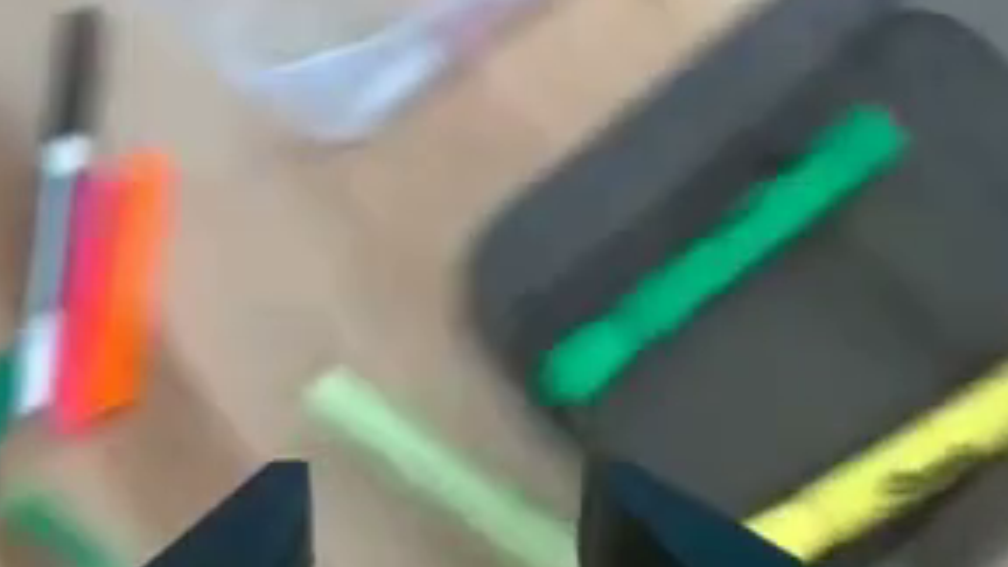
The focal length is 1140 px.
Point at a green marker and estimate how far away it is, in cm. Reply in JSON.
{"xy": [855, 152], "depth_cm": 33.4}
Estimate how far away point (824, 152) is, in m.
0.336
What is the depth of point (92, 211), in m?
0.368
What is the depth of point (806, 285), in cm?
33.5
